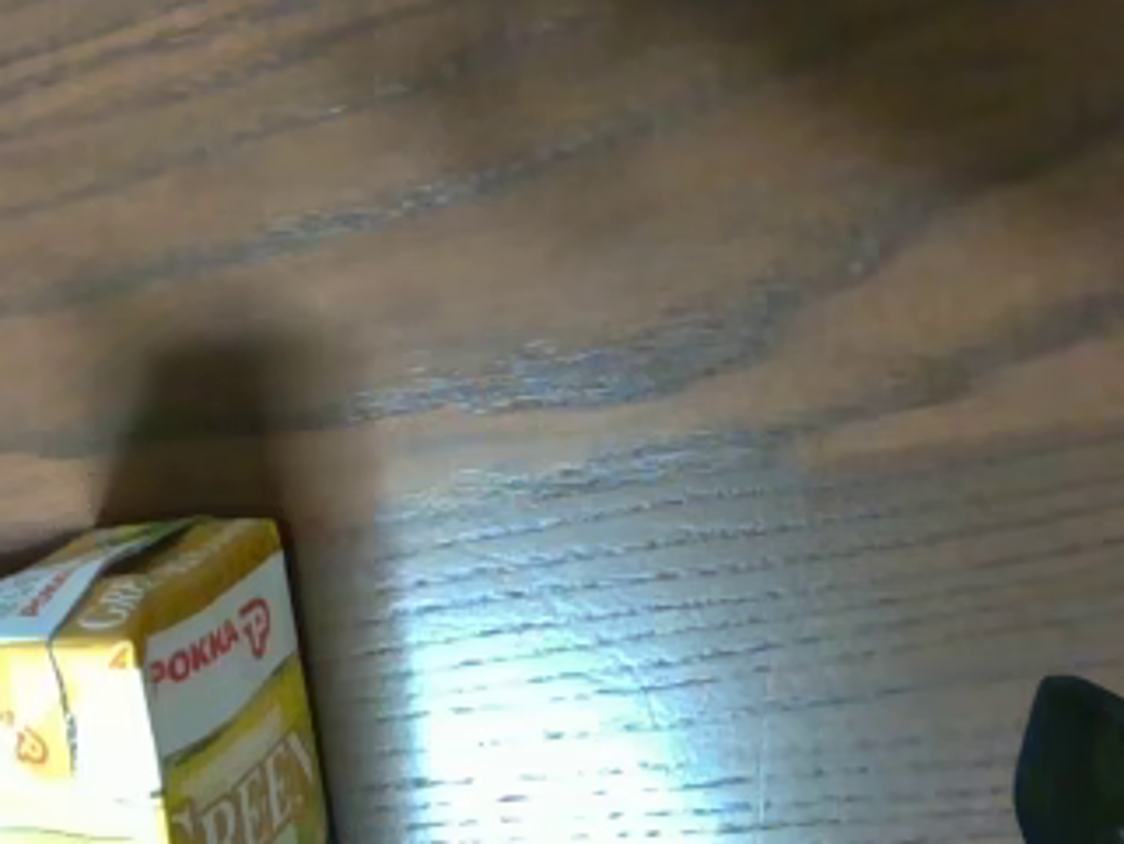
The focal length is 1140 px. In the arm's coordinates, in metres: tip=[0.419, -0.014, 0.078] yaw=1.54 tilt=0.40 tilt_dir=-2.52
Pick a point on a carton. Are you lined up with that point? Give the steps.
Carton: pixel (99, 719)
Going straight down, the gripper lands at: (559, 544)
Error right in the image ~ -0.050 m
Error up in the image ~ -0.014 m
Image right, in the arm's axes = (cos(yaw), sin(yaw)) = (cos(1.54), sin(1.54)) = (0.031, 1.000)
Image up, in the arm's axes = (-sin(yaw), cos(yaw)) = (-1.000, 0.031)
Move = error right * image right + error up * image up = -0.050 * (0.031, 1.000) + (-0.014) * (-1.000, 0.031) = (0.012, -0.050) m
New position = tip + move = (0.419, -0.014) + (0.012, -0.050) = (0.431, -0.064) m
Length of the move = sqrt(0.012**2 + (-0.050)**2) = 0.051 m
Lined up (within 0.02 m)? 0.051 >= 0.02, so no
